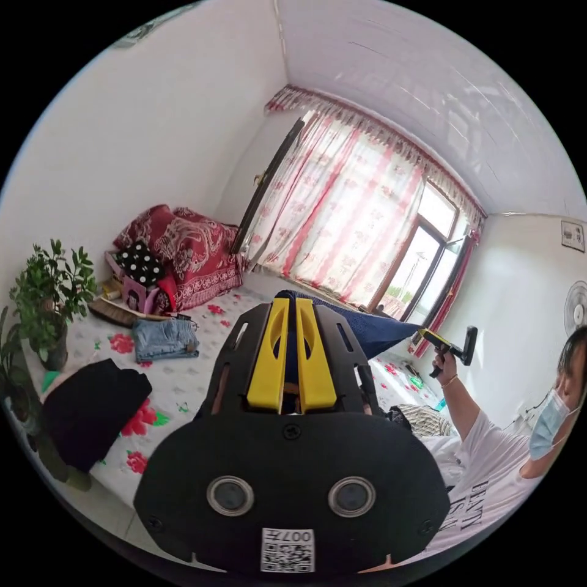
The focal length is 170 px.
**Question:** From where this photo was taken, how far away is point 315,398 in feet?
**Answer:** 0.2 feet

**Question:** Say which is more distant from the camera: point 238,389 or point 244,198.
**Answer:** point 244,198

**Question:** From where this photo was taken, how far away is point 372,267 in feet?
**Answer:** 6.7 feet

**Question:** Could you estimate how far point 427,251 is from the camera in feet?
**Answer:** 6.8 feet

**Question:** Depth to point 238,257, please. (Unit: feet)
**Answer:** 5.9 feet

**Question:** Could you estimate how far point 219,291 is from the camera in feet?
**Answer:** 5.4 feet

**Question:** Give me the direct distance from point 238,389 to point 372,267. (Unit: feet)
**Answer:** 7.4 feet

